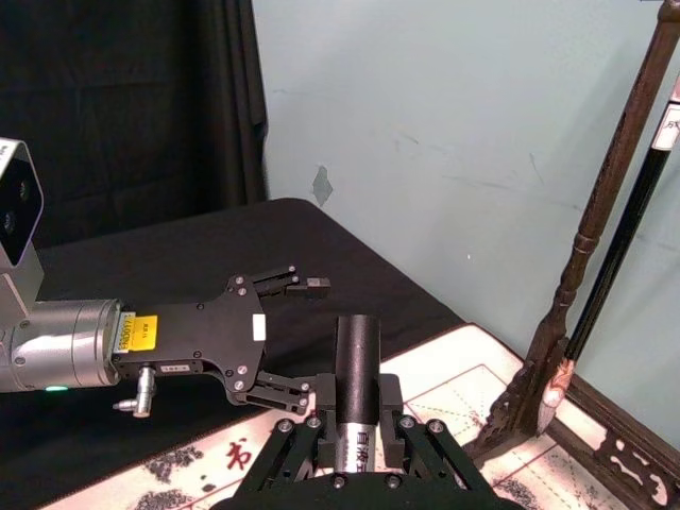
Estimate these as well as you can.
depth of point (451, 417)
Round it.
about 38 cm

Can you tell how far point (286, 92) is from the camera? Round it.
about 74 cm

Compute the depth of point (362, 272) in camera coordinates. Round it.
about 57 cm

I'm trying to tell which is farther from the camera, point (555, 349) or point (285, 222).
point (285, 222)

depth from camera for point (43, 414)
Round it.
about 37 cm

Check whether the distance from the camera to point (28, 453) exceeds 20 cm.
yes

